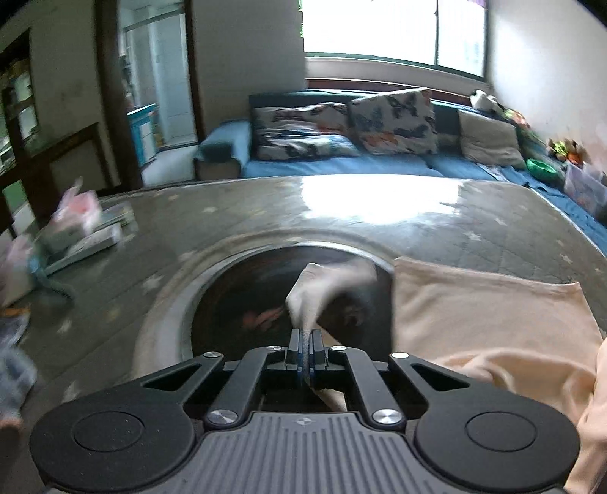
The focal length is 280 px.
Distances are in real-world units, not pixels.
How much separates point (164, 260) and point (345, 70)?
2.416 metres

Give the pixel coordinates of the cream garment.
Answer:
(489, 319)

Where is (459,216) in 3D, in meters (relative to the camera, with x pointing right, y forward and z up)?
(0.239, 0.379, 0.080)

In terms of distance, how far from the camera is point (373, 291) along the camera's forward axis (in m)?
0.269

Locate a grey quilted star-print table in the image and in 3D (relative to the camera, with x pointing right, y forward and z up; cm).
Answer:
[379, 213], at (10.6, 38.0, 7.7)

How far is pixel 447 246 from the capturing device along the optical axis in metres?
0.319

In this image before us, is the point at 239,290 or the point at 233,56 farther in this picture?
the point at 233,56

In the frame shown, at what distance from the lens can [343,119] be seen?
1588 millimetres

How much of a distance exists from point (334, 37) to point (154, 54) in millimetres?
2429

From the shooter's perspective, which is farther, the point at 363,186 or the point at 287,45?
the point at 287,45

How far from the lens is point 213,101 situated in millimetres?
1603

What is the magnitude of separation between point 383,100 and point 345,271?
5.544ft

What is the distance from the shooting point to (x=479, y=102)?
1595 millimetres

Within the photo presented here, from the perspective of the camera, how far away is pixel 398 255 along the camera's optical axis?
1.013 ft

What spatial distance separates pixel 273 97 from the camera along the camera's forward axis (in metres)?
1.559

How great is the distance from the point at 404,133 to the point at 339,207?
1545 millimetres

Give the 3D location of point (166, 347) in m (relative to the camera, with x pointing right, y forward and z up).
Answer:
(-0.120, 0.217, -0.070)

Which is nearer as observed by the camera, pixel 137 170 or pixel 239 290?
pixel 239 290

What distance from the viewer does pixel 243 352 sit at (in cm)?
21.8
